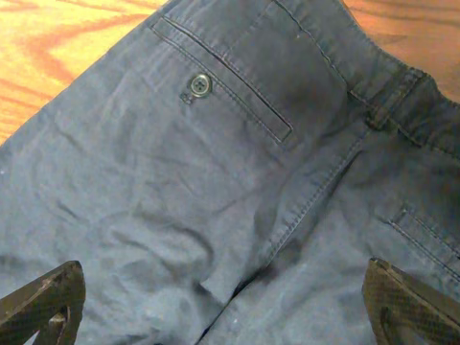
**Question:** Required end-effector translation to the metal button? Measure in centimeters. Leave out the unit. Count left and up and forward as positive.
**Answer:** +1.5, +3.7, +15.5

